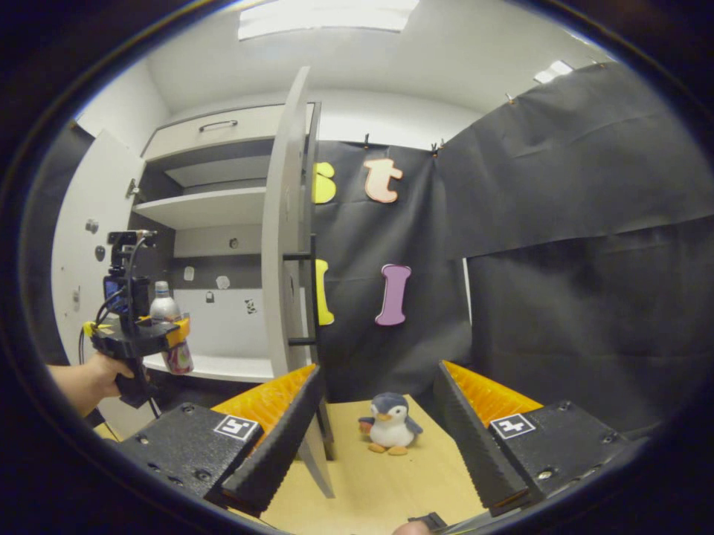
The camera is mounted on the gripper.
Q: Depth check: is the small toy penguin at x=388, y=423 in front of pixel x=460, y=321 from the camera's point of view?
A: yes
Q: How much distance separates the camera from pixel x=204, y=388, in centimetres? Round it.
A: It's about 56 cm away.
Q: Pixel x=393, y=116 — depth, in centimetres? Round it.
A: I'd estimate 141 cm.
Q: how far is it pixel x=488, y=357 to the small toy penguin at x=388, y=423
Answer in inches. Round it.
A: 21 in or so.
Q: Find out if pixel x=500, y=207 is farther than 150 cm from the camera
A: no
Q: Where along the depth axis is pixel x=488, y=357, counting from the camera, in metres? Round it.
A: The depth is 0.80 m.
